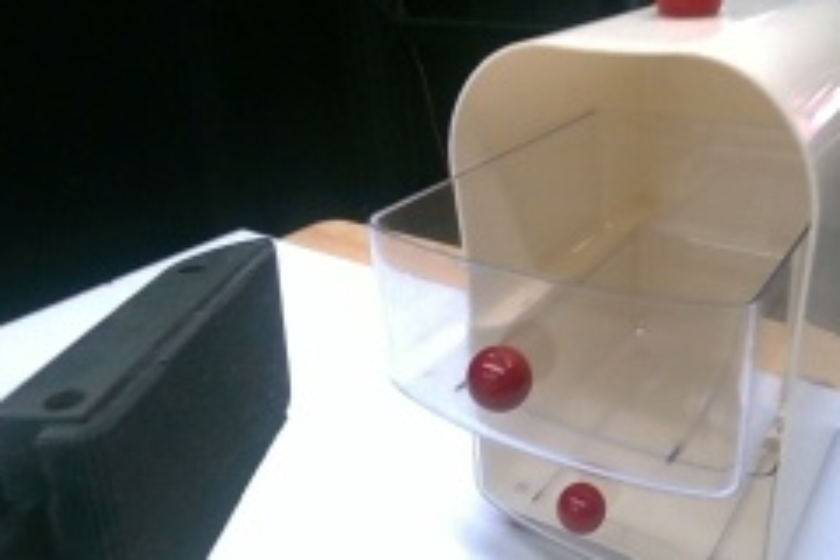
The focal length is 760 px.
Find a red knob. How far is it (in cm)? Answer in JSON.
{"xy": [498, 376], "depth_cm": 19.6}
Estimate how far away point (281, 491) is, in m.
0.360
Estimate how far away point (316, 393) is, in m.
0.436
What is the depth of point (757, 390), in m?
0.193
